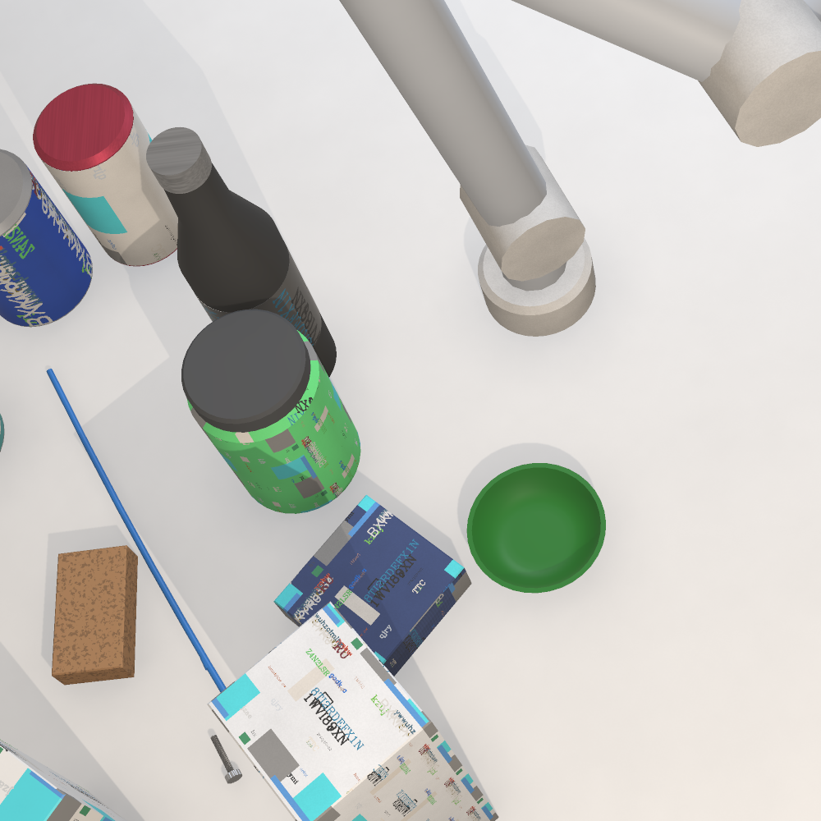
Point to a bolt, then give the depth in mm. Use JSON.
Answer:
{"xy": [227, 763], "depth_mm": 890}

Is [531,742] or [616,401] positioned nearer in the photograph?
[531,742]

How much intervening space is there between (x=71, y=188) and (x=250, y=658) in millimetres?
315

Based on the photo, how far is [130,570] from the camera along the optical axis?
0.948m

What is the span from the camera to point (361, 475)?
96.1 centimetres

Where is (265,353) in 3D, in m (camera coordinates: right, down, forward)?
(-0.080, -0.031, 0.860)

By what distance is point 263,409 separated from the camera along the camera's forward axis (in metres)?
0.845

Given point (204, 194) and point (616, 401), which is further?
point (616, 401)

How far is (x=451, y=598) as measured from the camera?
90.1 centimetres

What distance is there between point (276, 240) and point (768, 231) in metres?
0.317

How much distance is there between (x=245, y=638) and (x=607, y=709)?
218 millimetres

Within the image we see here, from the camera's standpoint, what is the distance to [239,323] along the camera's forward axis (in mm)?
872

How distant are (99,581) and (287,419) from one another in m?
0.175

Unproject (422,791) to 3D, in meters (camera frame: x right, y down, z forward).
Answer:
(0.006, 0.179, 0.734)

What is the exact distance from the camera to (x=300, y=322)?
93.3 cm

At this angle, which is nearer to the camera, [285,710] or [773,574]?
[285,710]

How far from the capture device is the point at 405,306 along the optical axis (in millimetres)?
1008

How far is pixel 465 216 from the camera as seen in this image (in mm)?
1029
